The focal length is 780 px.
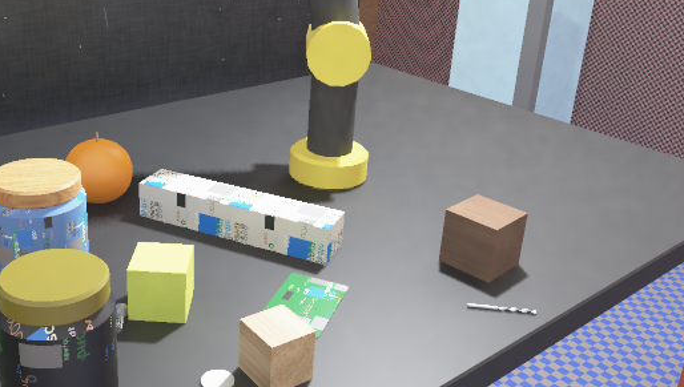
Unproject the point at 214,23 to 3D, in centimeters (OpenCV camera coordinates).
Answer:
(-20.0, -26.9, 120.1)

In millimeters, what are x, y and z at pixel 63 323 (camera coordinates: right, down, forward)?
(-140, 66, 382)

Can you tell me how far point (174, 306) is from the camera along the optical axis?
614 millimetres

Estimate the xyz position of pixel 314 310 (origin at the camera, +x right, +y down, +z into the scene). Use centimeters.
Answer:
(-2.3, 9.8, 65.6)

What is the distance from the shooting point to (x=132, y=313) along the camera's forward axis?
2.019 ft

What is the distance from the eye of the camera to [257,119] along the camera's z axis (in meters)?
1.086

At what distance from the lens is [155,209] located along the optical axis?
774mm

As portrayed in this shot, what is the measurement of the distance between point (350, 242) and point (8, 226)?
13.03 inches

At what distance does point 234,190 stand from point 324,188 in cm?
13.8

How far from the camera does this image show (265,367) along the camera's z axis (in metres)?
0.548

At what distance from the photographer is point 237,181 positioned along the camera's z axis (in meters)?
0.884

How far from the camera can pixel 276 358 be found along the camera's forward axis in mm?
542

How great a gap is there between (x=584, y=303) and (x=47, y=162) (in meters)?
0.478

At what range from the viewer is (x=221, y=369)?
0.575 metres

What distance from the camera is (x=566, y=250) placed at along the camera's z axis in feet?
2.616
